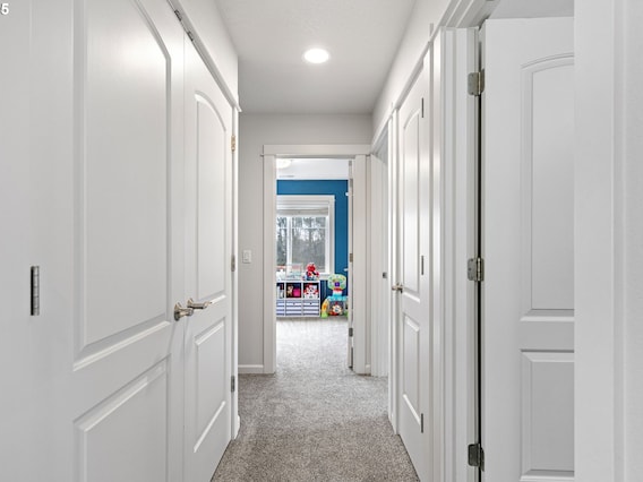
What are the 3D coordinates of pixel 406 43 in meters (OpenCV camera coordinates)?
(0.48, -1.10, 2.38)

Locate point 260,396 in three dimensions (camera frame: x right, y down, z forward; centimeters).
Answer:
(-46, 118, 323)

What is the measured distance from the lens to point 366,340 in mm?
3873

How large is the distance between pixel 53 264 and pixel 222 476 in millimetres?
1663

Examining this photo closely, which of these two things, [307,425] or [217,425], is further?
[307,425]

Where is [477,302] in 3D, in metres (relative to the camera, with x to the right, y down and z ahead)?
(0.60, 0.24, 1.64)

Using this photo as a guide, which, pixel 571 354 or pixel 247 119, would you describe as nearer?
pixel 571 354

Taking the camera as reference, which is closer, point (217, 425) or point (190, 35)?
point (190, 35)

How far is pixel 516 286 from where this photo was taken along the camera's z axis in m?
1.55

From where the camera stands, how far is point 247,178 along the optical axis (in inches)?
153

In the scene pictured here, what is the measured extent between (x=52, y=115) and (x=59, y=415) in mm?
601

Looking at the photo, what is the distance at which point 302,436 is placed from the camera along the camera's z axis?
254 centimetres

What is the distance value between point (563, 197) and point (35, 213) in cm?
158

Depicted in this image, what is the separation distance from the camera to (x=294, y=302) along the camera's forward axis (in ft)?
23.0

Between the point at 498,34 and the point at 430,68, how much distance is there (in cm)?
33

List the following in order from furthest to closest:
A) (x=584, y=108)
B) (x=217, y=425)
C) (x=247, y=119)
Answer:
(x=247, y=119) → (x=217, y=425) → (x=584, y=108)

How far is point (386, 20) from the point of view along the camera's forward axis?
92.4 inches

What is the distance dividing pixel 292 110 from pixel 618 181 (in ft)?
11.2

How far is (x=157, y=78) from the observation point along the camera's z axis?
137cm

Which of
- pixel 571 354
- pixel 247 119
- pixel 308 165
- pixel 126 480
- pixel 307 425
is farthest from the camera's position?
pixel 308 165

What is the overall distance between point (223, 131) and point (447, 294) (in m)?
1.46

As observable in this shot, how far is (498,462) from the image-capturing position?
5.11 ft

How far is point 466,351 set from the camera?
1617mm
